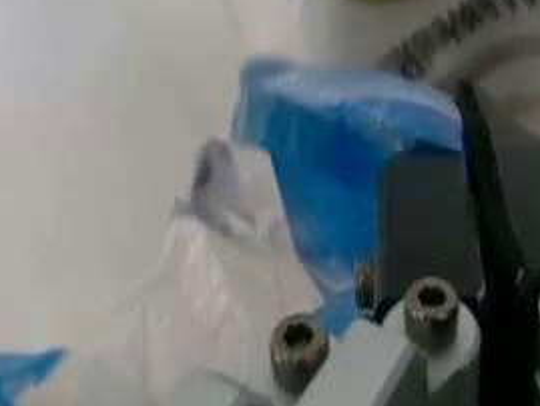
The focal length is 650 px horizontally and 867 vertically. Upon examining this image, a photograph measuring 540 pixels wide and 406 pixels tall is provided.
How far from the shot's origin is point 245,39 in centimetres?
43.9

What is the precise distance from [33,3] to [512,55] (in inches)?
14.82

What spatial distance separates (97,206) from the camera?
64.4 cm

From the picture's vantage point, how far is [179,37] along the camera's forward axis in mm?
507

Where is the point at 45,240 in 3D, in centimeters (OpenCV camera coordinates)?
(-21.7, 2.5, 70.1)

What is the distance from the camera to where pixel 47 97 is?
1.957 ft

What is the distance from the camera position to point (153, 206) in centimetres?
61.2

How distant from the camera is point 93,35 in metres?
0.540

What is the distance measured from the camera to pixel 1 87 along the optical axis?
0.611 meters

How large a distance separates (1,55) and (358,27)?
13.63 inches

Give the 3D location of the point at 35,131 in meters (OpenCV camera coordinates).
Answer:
(-0.204, -0.050, 0.624)

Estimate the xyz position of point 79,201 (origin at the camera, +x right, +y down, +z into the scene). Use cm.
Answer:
(-17.2, -0.3, 64.9)

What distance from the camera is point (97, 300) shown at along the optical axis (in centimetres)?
71.9

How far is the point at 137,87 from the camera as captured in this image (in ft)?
1.799
